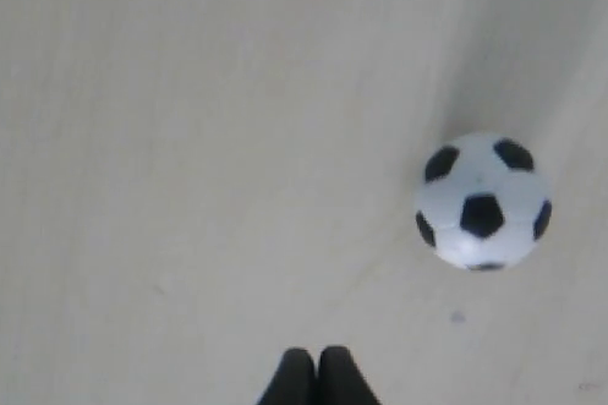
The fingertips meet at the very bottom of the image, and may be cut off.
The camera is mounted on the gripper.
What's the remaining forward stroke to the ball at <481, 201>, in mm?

The ball at <481, 201> is 32 mm ahead.

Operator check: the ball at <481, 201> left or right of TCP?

Right!

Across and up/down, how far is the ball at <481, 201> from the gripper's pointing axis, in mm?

It's 38 mm right and 29 mm up in the gripper's frame.

